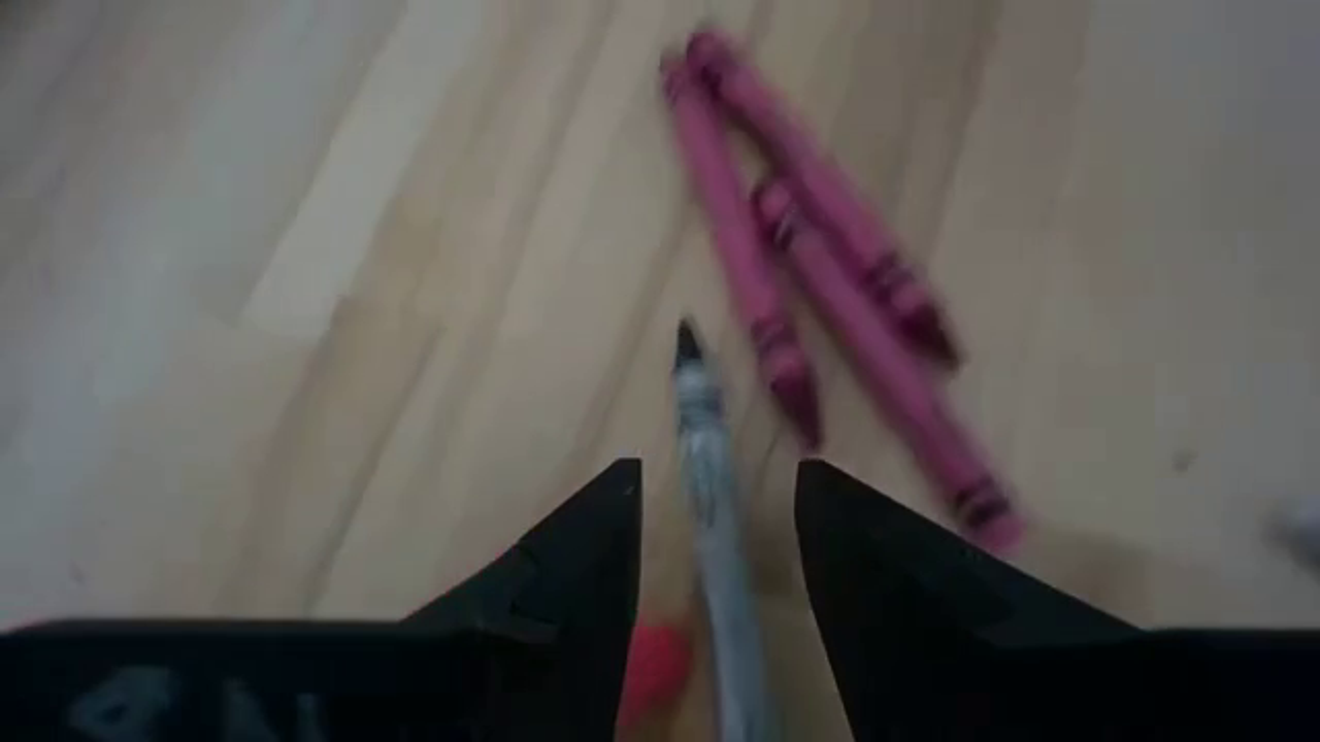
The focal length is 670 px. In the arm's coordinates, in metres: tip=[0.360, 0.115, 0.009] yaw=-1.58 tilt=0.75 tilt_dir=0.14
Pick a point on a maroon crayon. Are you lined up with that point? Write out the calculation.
Maroon crayon: at (708, 155)
Going straight down, the gripper lands at: (729, 505)
Error right in the picture ~ -0.001 m
Error up in the picture ~ 0.068 m
Picture right, in the arm's axes = (cos(yaw), sin(yaw)) = (cos(-1.58), sin(-1.58)) = (-0.009, -1.000)
Picture up, in the arm's axes = (-sin(yaw), cos(yaw)) = (1.000, -0.009)
Move = error right * picture right + error up * picture up = -0.001 * (-0.009, -1.000) + 0.068 * (1.000, -0.009) = (0.068, 0.000) m
New position = tip + move = (0.360, 0.115) + (0.068, 0.000) = (0.428, 0.115) m
Length of the move = sqrt(0.068**2 + 0.000**2) = 0.068 m
Lined up (within 0.02 m)? 0.068 >= 0.02, so no
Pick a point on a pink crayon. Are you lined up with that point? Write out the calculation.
Pink crayon: at (892, 372)
Going straight down, the gripper lands at: (729, 505)
Error right in the picture ~ 0.030 m
Error up in the picture ~ 0.021 m
Picture right, in the arm's axes = (cos(yaw), sin(yaw)) = (cos(-1.58), sin(-1.58)) = (-0.009, -1.000)
Picture up, in the arm's axes = (-sin(yaw), cos(yaw)) = (1.000, -0.009)
Move = error right * picture right + error up * picture up = 0.030 * (-0.009, -1.000) + 0.021 * (1.000, -0.009) = (0.021, -0.030) m
New position = tip + move = (0.360, 0.115) + (0.021, -0.030) = (0.381, 0.085) m
Length of the move = sqrt(0.021**2 + (-0.030)**2) = 0.037 m
Lined up (within 0.02 m)? 0.037 >= 0.02, so no
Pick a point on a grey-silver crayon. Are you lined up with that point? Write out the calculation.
Grey-silver crayon: at (704, 429)
Going straight down, the gripper lands at: (729, 505)
Error right in the picture ~ -0.004 m
Error up in the picture ~ 0.014 m
Picture right, in the arm's axes = (cos(yaw), sin(yaw)) = (cos(-1.58), sin(-1.58)) = (-0.009, -1.000)
Picture up, in the arm's axes = (-sin(yaw), cos(yaw)) = (1.000, -0.009)
Move = error right * picture right + error up * picture up = -0.004 * (-0.009, -1.000) + 0.014 * (1.000, -0.009) = (0.014, 0.004) m
New position = tip + move = (0.360, 0.115) + (0.014, 0.004) = (0.374, 0.119) m
Length of the move = sqrt(0.014**2 + 0.004**2) = 0.015 m
Lined up (within 0.02 m)? 0.015 < 0.02, so yes
